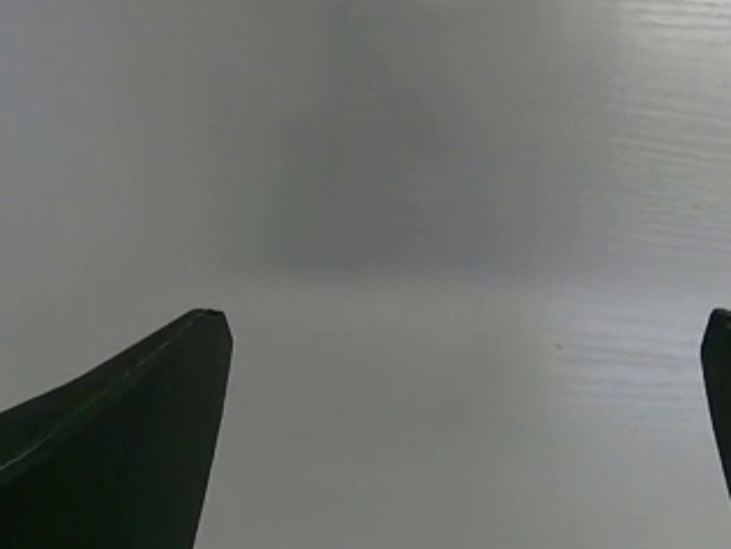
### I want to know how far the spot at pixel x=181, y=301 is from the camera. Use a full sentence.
The depth of the spot at pixel x=181, y=301 is 31.5 cm.

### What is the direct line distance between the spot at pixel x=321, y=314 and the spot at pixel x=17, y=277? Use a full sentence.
The spot at pixel x=17, y=277 lies at a distance from the spot at pixel x=321, y=314 of about 10.3 cm.

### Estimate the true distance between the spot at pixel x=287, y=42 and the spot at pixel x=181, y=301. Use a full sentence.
The spot at pixel x=287, y=42 and the spot at pixel x=181, y=301 sit about 9.5 cm from each other.

